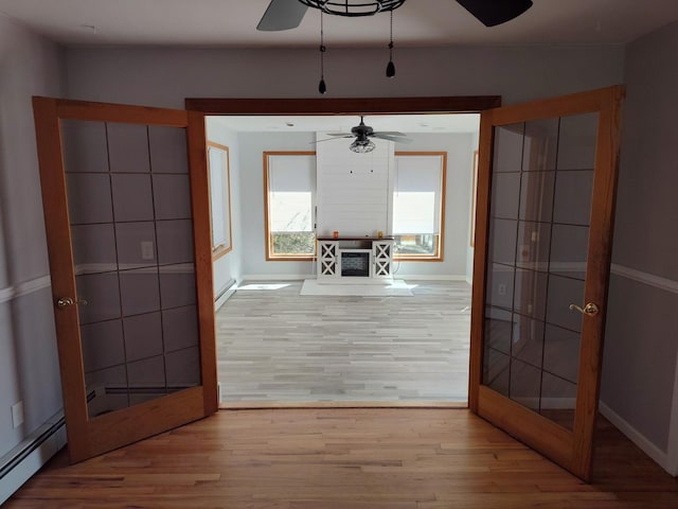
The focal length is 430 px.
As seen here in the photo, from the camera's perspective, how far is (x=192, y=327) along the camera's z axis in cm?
292

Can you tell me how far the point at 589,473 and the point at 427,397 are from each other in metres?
1.23

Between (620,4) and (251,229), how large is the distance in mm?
6128

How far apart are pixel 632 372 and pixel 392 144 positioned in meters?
5.10

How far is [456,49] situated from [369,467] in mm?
2597

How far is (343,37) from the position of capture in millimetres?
2551

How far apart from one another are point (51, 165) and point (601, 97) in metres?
2.78

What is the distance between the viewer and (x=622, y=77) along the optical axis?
277cm

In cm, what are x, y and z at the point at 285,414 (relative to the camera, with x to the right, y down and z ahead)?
(-37, 112, 300)

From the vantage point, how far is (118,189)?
8.84ft

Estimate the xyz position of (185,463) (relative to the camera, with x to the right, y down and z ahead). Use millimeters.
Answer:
(-880, 1202, 2461)

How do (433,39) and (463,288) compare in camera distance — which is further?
(463,288)

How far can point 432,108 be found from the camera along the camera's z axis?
2.77 metres

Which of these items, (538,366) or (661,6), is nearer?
(661,6)

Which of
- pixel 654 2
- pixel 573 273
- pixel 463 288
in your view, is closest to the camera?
pixel 654 2

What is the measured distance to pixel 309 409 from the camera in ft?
10.0

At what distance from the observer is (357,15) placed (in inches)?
50.7

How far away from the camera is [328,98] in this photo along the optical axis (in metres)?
2.76

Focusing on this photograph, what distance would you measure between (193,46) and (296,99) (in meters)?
0.72

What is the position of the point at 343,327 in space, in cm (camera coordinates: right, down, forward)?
(6, 85, 500)

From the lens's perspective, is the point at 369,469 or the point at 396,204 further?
the point at 396,204

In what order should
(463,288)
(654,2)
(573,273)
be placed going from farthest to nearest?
(463,288), (573,273), (654,2)

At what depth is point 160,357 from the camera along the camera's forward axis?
2.89 meters
